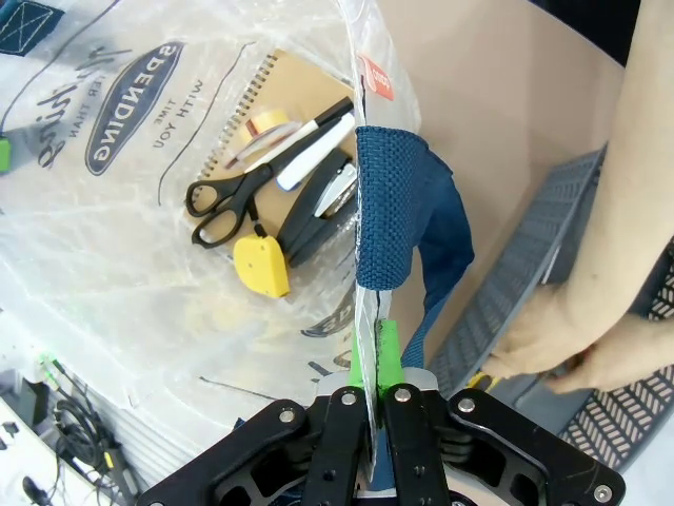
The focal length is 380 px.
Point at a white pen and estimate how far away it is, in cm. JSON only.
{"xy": [317, 153], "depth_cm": 34.9}
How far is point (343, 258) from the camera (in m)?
0.39
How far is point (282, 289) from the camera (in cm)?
36.0
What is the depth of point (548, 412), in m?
0.38
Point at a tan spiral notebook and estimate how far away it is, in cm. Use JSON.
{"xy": [300, 85], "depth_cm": 36.5}
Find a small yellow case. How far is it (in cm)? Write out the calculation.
Location: (263, 266)
Endpoints: (255, 235), (265, 295)
Size in the image = sqrt((265 - 255)^2 + (295 - 235)^2) = 61 px
Actual size: about 6.0 cm
Distance = focal length * actual size / size in the image = 380 * 6.0 / 61 = 37.4 cm
